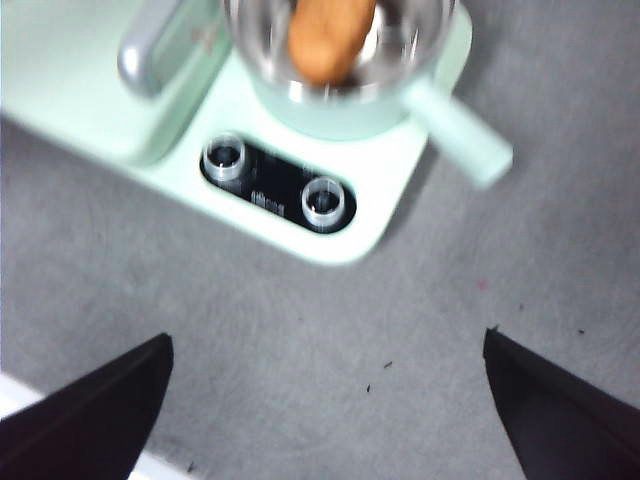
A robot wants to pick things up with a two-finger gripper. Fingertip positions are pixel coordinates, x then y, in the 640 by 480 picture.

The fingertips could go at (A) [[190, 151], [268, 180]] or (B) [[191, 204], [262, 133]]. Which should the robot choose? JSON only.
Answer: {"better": "A", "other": "blocked"}

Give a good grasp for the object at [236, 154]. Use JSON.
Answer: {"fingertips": [[188, 147], [273, 177]]}

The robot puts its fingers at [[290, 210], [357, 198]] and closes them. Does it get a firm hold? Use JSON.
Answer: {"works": true}

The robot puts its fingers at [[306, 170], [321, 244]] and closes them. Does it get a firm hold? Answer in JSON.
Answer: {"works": false, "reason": "blocked"}

